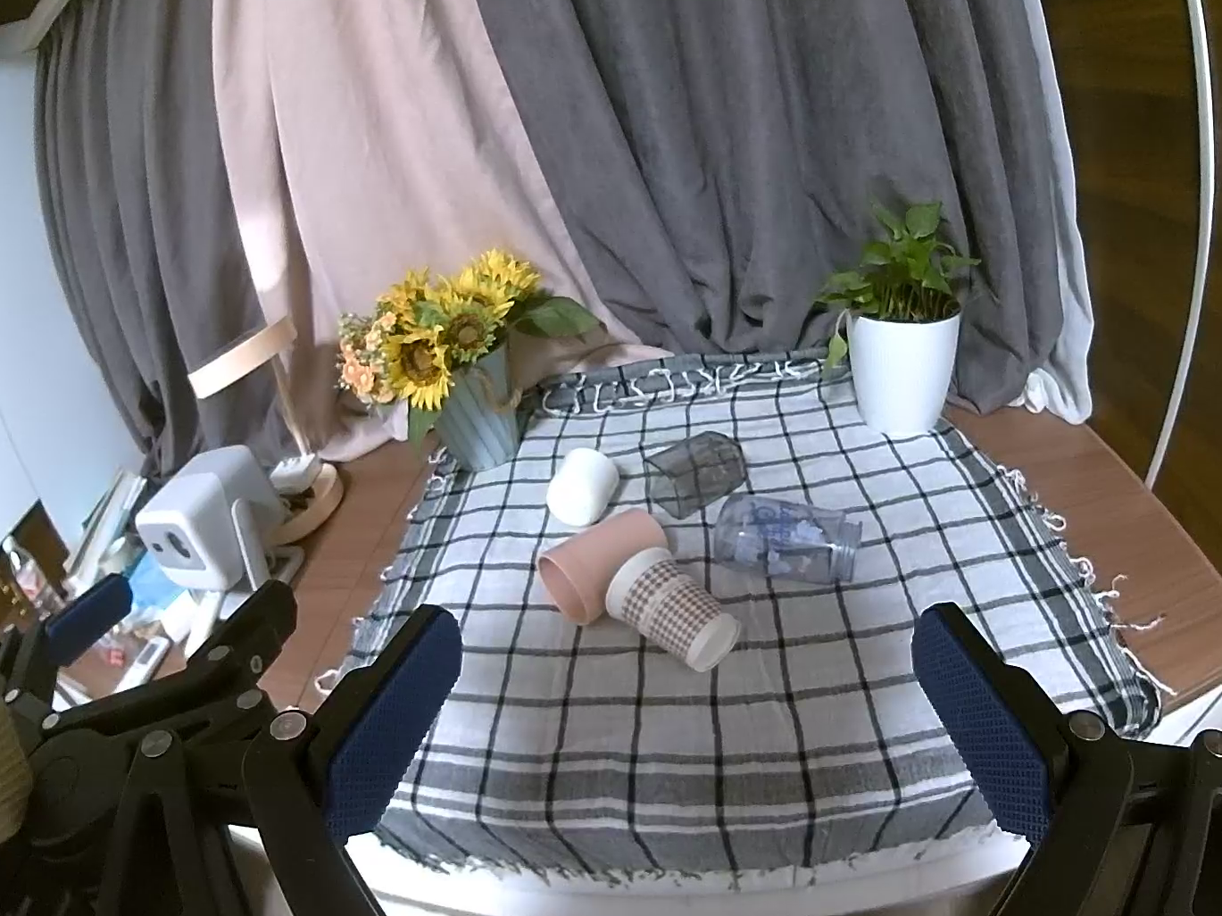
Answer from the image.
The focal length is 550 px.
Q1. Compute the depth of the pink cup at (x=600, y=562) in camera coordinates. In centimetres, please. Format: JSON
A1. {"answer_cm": 44.7}

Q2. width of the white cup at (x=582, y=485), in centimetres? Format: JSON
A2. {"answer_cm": 6.5}

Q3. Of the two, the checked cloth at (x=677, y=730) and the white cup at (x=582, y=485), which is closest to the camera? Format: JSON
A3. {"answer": "checked cloth"}

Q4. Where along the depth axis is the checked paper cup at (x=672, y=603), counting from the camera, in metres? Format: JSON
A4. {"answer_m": 0.404}

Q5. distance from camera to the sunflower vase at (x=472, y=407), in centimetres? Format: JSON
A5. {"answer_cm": 65.1}

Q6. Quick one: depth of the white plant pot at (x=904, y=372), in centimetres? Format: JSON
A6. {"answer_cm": 58.4}

